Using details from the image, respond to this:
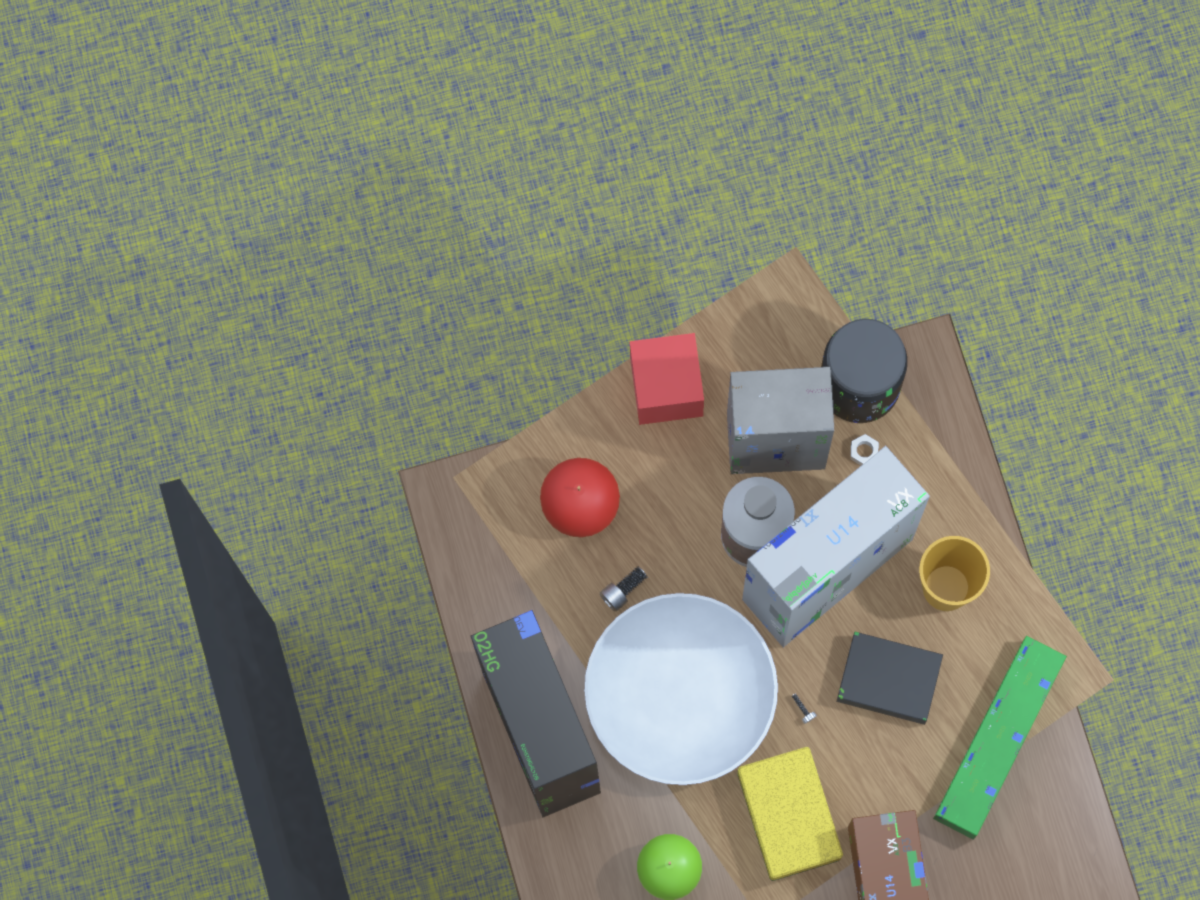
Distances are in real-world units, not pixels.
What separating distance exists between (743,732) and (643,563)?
19.2 cm

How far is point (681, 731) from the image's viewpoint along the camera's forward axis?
123.95 inches

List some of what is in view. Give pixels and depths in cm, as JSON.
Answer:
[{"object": "cup", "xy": [953, 572], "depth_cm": 317.8}]

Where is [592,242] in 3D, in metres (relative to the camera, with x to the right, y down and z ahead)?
(-0.009, -0.245, 3.899)

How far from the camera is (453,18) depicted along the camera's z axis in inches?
156.06

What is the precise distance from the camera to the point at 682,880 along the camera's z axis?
3070mm

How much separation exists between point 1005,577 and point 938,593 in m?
0.067

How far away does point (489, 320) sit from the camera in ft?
12.731

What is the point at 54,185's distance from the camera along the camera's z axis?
3926 mm

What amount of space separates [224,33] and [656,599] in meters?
1.157

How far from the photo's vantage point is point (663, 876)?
3.068 m

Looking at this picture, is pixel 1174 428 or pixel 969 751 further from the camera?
pixel 1174 428

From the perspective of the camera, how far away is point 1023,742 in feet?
10.198

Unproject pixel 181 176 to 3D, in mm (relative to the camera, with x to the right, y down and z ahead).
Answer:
(-497, -325, 3926)

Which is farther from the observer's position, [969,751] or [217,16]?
[217,16]

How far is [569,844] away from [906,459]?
49.5 cm

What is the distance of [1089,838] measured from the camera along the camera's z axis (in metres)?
3.124

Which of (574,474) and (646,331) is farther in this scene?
(646,331)
